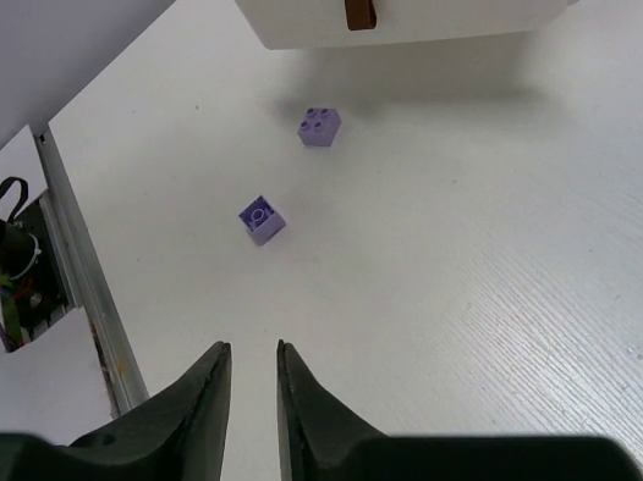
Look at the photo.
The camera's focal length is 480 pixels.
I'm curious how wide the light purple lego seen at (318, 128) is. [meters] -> My estimate is 0.039 meters.
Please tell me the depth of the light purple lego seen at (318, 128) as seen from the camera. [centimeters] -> About 46.8 centimeters.
